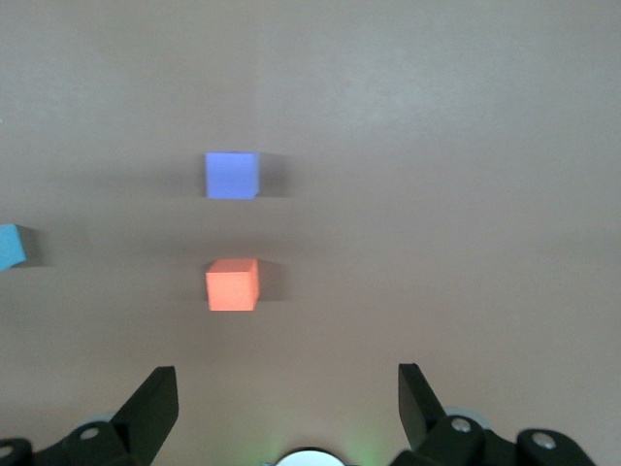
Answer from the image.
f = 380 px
<question>Looking from the bottom of the picture upward, is the blue block located at (x=231, y=172) seen later than the orange block located at (x=231, y=277)?</question>
<answer>yes</answer>
<question>Which of the gripper's sides, left or right, faces the orange block located at (x=231, y=277) from the wrist camera's view?</question>
<answer>left</answer>
